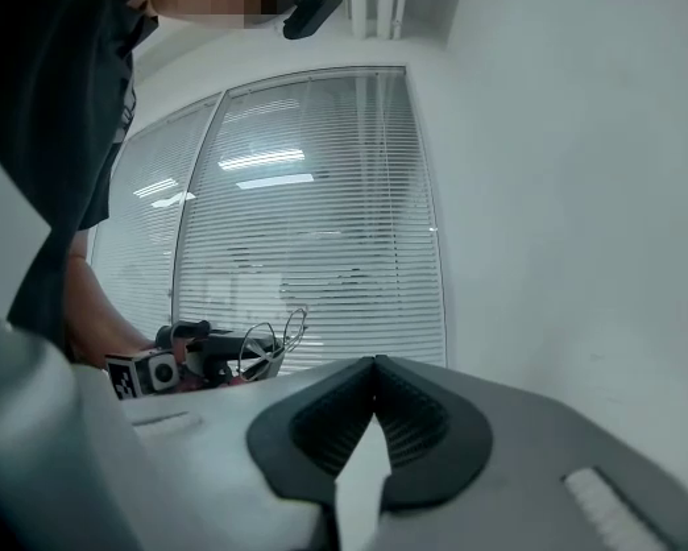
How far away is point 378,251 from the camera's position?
2.010ft

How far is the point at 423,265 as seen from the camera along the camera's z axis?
588 mm

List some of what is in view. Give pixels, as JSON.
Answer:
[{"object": "glasses", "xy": [268, 340]}]

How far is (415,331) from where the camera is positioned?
577 mm

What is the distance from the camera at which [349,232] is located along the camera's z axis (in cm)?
63.0

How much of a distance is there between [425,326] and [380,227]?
0.344 meters

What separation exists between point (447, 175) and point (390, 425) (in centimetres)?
70.4

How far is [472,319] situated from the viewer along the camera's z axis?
511mm

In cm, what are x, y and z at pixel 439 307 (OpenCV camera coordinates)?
(29.1, 10.5, 56.9)

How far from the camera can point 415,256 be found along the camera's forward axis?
0.594 metres

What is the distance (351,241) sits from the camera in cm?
62.8

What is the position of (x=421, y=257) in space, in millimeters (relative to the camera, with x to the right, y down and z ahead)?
(241, -54, 591)

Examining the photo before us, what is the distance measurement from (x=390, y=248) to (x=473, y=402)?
22.86 inches

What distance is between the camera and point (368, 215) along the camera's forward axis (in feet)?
2.056
